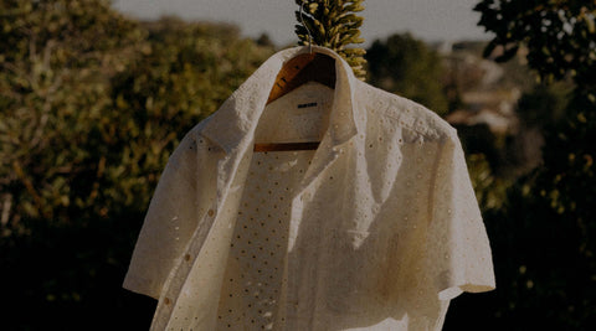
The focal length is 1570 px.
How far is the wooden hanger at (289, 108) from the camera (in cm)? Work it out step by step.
Edge pixels: (323, 53), (283, 154)
Physical span ≈ 20.2 cm
Span in pixels = √((323 - 283)² + (154 - 53)²) = 109 px
Depth = focal length · physical span / span in pixels = 1570 · 20.2 / 109 = 291.0 cm
